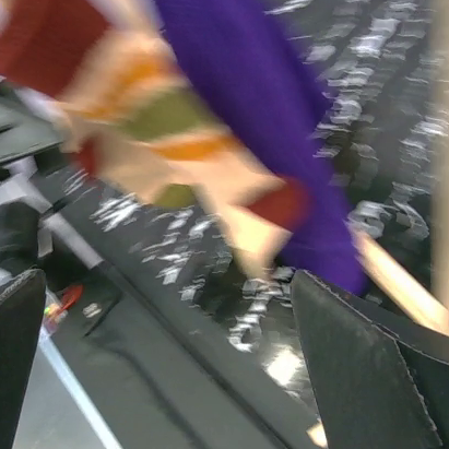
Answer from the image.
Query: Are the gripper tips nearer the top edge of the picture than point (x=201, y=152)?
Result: no
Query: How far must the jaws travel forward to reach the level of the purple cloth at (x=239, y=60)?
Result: 12.8 centimetres
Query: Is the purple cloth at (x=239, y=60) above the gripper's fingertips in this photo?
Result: yes
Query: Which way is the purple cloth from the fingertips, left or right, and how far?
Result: 3.7 centimetres right
